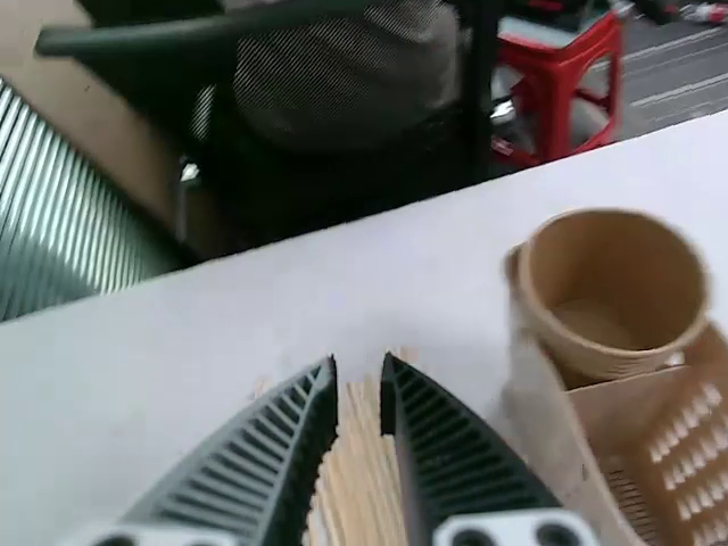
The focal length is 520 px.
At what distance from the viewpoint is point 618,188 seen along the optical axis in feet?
1.492

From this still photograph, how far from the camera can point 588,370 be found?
23.9 centimetres

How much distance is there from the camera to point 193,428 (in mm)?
397

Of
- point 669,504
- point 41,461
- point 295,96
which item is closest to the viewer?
point 669,504

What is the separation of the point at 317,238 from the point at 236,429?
37.3 centimetres

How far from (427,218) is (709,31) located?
5.799ft

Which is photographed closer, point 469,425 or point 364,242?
point 469,425

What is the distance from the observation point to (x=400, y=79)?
59.3 centimetres

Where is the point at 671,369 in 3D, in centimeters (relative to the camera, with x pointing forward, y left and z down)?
(24.8, -15.1, 4.8)

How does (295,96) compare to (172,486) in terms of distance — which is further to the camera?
(295,96)

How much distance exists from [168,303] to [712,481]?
1.333 ft

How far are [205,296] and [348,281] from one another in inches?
5.06

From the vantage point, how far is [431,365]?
1.294 ft

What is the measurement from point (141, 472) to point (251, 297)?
15.7 centimetres

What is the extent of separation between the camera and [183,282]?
470 mm

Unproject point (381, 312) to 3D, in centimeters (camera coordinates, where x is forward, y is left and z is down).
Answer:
(42.4, -2.2, 3.6)

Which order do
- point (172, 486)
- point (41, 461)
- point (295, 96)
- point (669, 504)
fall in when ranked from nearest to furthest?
1. point (172, 486)
2. point (669, 504)
3. point (41, 461)
4. point (295, 96)

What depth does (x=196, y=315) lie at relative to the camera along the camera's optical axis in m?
0.449

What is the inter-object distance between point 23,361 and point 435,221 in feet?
1.259

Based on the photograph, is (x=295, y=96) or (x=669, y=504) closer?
(x=669, y=504)

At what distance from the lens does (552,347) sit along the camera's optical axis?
0.791 feet

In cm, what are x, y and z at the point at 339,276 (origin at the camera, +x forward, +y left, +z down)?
(44.8, 1.3, 0.7)

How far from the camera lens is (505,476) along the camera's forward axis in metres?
0.093
